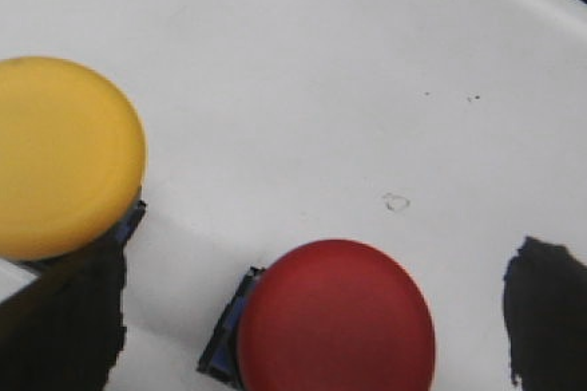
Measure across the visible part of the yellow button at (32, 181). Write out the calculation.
Actual span ~ 3.9 cm
Opposite edges: (32, 58), (32, 259)
Span in pixels = 259 - 58 = 201 px
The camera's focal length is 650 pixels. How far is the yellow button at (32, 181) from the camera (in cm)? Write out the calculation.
Distance = focal length * actual span / span in pixels = 650 * 3.9 / 201 = 12.6 cm
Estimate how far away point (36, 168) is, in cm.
12.1
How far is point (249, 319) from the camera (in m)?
0.12
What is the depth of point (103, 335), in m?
0.11
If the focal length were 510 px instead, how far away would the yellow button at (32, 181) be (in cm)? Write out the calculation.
Distance = focal length * actual span / span in pixels = 510 * 3.9 / 201 = 9.9 cm
